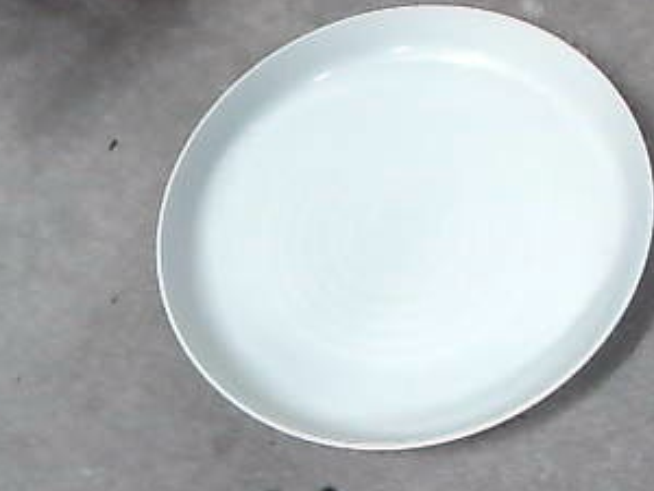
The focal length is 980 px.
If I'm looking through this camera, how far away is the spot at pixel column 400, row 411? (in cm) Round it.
35cm
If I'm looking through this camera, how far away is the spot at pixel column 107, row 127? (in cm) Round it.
44cm
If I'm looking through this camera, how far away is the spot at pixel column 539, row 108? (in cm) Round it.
39cm
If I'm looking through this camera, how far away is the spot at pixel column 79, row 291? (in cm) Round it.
41cm
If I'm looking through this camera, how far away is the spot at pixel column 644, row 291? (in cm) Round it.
35cm
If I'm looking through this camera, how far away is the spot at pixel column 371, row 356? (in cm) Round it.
36cm
